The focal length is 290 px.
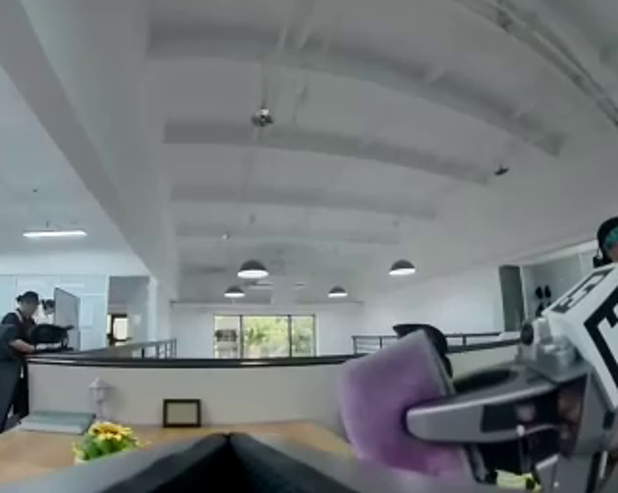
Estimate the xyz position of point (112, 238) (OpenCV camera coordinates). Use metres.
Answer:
(-3.663, -0.258, 4.664)

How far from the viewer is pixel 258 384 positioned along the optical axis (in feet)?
3.59

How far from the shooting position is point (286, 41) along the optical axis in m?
2.48

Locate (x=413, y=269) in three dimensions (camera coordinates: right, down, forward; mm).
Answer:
(2010, 404, 5674)

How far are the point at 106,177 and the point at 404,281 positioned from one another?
632.8 centimetres

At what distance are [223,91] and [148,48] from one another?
35.65 inches

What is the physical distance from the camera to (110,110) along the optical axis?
1.55m

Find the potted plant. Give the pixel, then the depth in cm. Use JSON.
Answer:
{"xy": [108, 440], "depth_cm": 42.7}

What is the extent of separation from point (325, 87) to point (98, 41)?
2.34 metres

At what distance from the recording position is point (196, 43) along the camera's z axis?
229.0 centimetres

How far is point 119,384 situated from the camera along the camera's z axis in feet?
2.88

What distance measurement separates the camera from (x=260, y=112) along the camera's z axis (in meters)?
2.35

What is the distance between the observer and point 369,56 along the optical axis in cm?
278.0

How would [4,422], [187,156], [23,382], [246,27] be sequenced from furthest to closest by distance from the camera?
[187,156] → [246,27] → [23,382] → [4,422]

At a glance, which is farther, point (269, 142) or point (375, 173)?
point (375, 173)

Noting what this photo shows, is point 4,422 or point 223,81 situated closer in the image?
point 4,422

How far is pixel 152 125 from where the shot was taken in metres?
3.05

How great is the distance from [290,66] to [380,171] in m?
2.46
